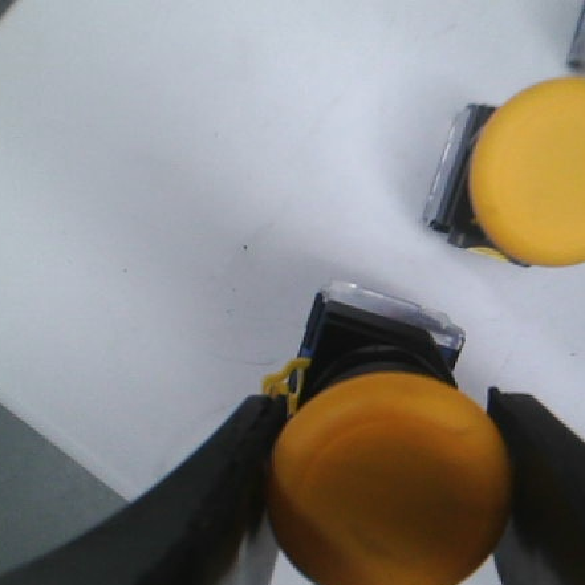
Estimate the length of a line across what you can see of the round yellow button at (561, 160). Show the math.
Real span: about 3.8 cm
Edges: (561, 78), (561, 264)
Span in the image = 264 - 78 = 186 px
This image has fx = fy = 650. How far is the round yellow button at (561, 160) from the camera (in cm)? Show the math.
Depth = focal length * real span / span in the image = 650 * 3.8 / 186 = 13.3 cm
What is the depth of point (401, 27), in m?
0.199
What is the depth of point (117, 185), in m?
0.198
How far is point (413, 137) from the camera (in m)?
0.204
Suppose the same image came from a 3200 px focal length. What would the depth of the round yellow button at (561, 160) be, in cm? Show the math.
Depth = focal length * real span / span in the image = 3200 * 3.8 / 186 = 65.4 cm
